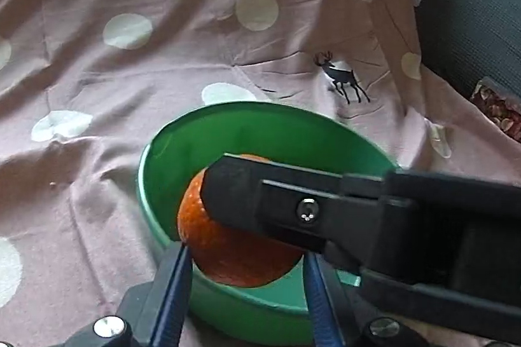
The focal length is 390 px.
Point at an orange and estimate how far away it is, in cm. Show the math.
Location: (228, 255)
Edges: (181, 202), (274, 280)
Size in pixels = sqrt((274 - 181)^2 + (280 - 202)^2) = 121 px
Actual size ≈ 3.7 cm
Distance from the camera = focal length * actual size / size in pixels = 390 * 3.7 / 121 = 11.9 cm
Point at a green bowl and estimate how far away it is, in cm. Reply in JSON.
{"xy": [270, 315], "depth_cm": 18.5}
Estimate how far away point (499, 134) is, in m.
0.563
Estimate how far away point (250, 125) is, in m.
0.344
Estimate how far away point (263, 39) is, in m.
0.567
